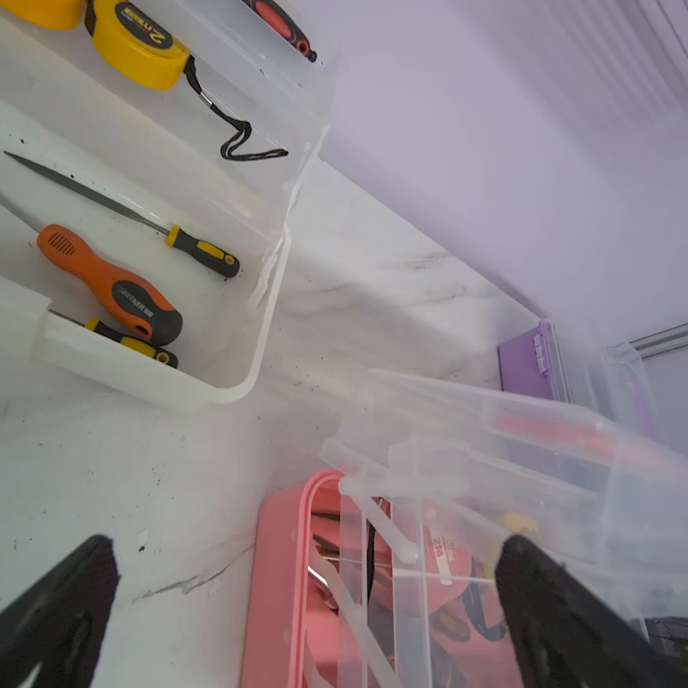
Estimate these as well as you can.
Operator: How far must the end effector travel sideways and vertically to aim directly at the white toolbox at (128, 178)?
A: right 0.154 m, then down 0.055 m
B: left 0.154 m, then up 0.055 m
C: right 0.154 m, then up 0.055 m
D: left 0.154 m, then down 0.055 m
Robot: B
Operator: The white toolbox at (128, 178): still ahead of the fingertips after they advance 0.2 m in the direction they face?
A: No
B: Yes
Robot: B
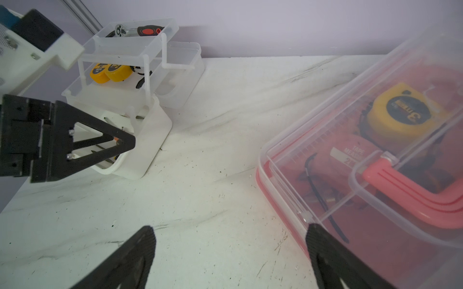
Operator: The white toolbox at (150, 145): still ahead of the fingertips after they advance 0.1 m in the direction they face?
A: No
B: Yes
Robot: B
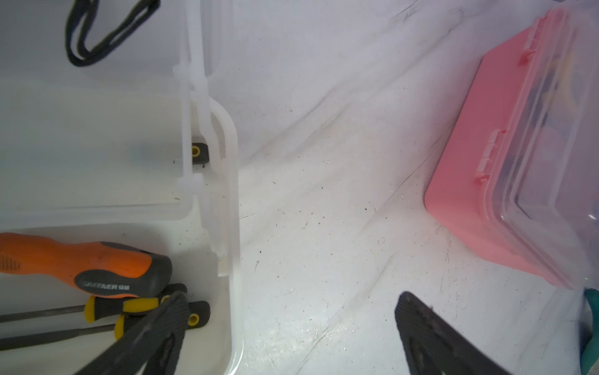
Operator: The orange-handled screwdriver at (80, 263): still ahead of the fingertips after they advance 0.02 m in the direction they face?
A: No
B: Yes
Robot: B
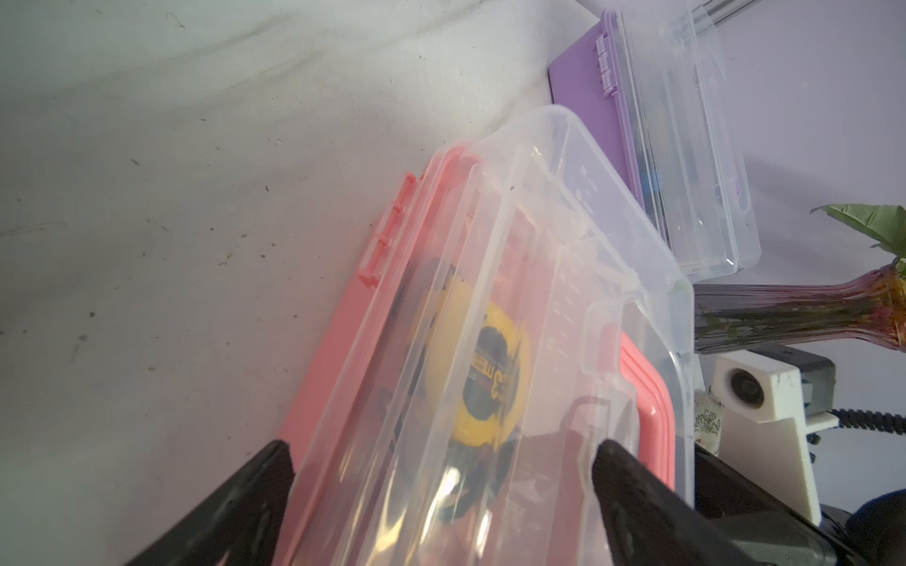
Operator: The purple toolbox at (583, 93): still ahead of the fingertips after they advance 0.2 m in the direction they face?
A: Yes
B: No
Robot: A
